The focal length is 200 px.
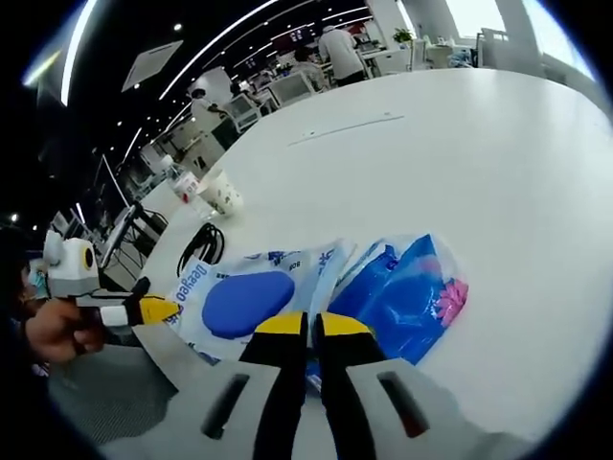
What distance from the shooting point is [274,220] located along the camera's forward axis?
11.72 inches

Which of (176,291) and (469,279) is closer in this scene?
(469,279)

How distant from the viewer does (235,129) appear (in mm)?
2833

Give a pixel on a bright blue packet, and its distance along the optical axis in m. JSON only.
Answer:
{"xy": [402, 292], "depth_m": 0.131}

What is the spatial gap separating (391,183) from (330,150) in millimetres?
169

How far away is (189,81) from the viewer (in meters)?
3.599

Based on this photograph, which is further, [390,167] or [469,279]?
[390,167]

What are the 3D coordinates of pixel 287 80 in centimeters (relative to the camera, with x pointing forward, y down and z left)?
(185.1, -164.5, 24.5)

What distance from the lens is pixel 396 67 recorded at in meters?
1.824

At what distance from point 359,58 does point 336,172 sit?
2.511 m

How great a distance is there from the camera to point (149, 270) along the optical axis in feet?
1.406

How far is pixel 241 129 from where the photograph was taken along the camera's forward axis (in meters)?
2.763

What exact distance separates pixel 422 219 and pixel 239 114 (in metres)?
3.108

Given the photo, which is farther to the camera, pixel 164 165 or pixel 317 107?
pixel 317 107

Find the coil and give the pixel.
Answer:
(201, 247)

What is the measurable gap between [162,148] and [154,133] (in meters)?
0.548

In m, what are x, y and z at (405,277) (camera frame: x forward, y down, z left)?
(0.132, 0.037, -0.070)

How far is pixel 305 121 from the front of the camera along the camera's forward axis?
1.944 feet

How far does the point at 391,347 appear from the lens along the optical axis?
0.120 meters
